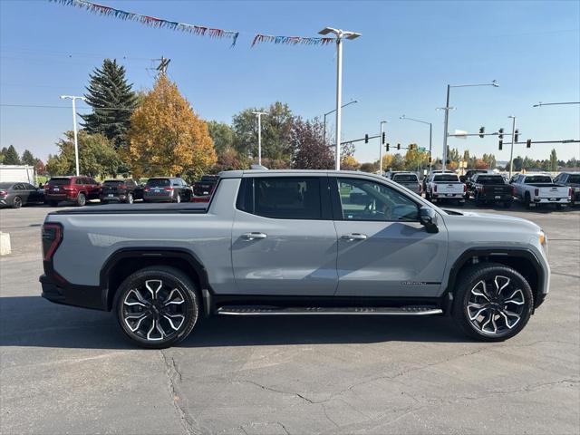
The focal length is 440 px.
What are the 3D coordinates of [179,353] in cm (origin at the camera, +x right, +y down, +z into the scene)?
(-112, 139, 449)

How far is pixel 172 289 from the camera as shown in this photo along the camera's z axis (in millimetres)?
4547

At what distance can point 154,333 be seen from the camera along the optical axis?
459 cm

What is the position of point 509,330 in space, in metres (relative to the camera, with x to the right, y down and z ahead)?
(2.35, 1.21, 4.73)

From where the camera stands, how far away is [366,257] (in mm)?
4512

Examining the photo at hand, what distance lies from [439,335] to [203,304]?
2.65 m

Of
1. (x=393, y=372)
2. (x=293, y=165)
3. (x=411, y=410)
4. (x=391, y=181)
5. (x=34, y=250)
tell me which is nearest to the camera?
(x=411, y=410)

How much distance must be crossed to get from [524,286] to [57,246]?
4.85 metres

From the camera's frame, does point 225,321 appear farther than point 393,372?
Yes

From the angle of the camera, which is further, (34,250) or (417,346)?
(34,250)

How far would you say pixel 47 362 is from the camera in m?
4.27

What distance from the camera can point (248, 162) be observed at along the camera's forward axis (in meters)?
75.9

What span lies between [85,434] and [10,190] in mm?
26230

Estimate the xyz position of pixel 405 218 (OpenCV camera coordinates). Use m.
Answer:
(1.21, 0.01, 4.61)

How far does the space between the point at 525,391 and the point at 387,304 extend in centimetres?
144

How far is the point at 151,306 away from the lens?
454 centimetres

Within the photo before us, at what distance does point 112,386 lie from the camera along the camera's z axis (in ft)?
12.5

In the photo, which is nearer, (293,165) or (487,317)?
(487,317)

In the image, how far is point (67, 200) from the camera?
84.5 ft

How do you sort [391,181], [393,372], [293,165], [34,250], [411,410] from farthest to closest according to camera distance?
[293,165], [34,250], [391,181], [393,372], [411,410]

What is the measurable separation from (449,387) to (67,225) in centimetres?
395

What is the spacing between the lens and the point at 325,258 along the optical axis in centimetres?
449

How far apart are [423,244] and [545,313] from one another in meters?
2.56
